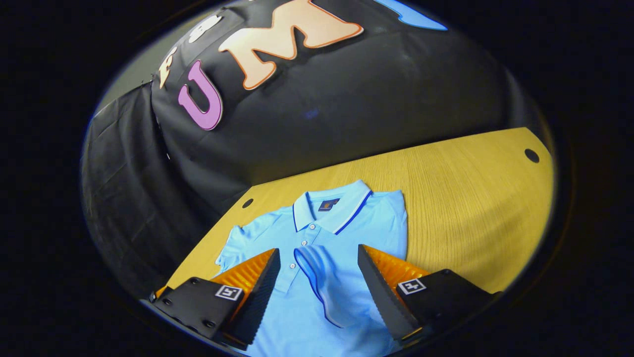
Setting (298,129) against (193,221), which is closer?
(298,129)

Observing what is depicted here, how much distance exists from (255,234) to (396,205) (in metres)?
0.306

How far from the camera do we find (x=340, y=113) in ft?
1.111

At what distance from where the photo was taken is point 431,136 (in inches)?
11.56

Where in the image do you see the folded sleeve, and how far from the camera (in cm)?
[319,280], 16.7 cm

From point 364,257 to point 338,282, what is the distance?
72 millimetres

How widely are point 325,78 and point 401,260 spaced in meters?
0.387

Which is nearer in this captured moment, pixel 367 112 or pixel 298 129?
pixel 367 112

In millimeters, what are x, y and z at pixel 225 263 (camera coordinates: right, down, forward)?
(-204, 201, 267)

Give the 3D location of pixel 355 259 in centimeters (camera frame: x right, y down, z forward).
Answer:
(5.0, 10.9, 17.7)

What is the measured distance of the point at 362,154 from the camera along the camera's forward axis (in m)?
0.402

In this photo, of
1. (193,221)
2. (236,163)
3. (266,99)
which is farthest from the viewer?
(193,221)

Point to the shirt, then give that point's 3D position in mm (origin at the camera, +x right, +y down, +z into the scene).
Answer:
(346,223), at (48, 73, 246)

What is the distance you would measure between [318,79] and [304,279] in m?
0.430

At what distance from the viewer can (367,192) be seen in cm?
28.3

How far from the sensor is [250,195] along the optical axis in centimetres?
59.0

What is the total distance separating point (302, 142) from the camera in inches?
16.94

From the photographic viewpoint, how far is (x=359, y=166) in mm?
390

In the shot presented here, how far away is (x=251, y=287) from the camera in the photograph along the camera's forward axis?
2.83 inches
